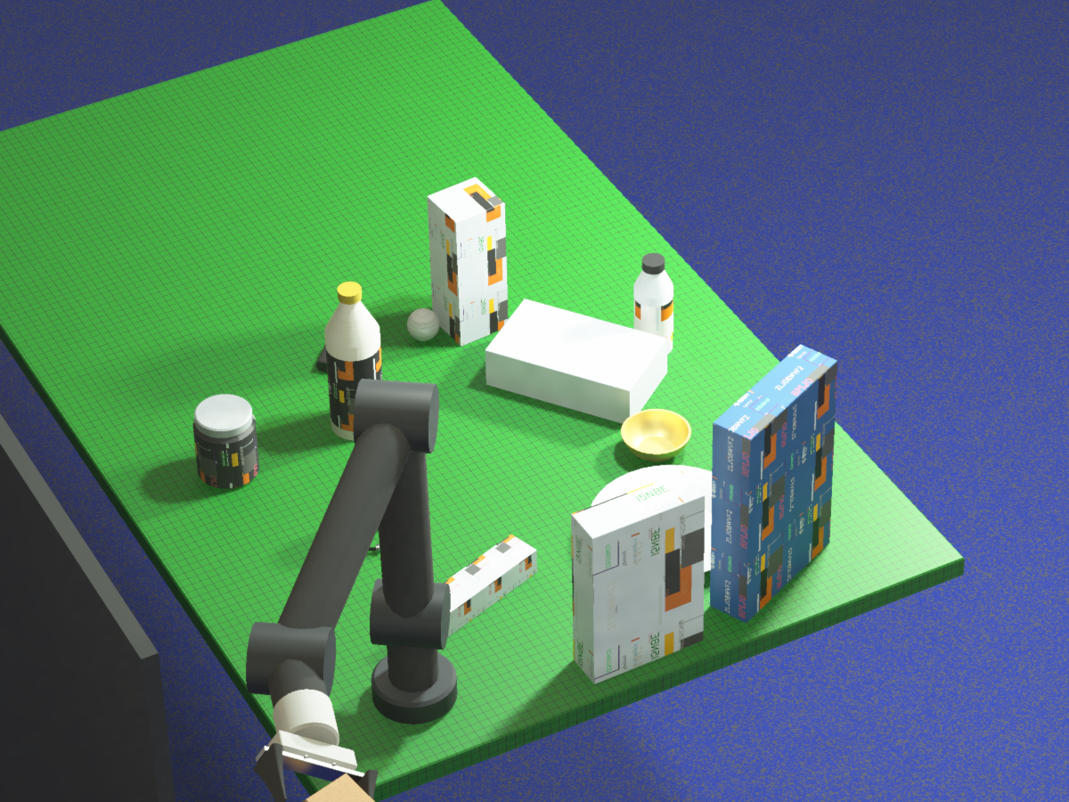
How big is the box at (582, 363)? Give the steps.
Actual span ≈ 22.1 cm
Edge pixels: (493, 339), (658, 384)
Span in pixels = √((658 − 493)² + (384 − 339)²) = 171 px
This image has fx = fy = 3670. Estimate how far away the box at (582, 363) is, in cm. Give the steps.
Depth = focal length × actual span ÷ span in pixels = 3670 × 22.1 ÷ 171 = 474.3 cm
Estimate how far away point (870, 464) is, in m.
4.632
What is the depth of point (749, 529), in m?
4.317
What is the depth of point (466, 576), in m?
4.428
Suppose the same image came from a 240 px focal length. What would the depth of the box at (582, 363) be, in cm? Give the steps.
Depth = focal length × actual span ÷ span in pixels = 240 × 22.1 ÷ 171 = 31.0 cm
